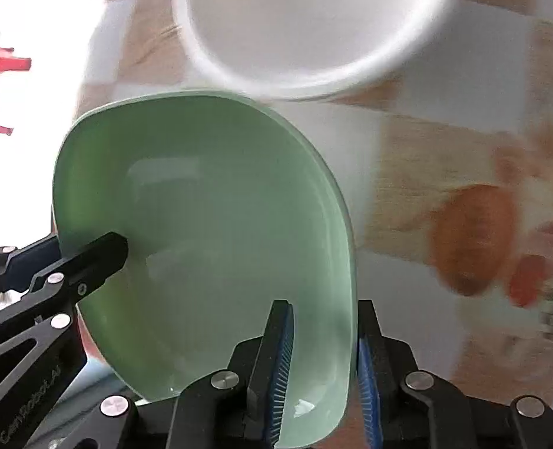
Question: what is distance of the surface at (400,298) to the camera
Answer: approximately 6.1 inches

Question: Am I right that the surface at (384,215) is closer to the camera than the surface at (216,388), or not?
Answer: nope

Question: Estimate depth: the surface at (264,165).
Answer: approximately 4.7 inches

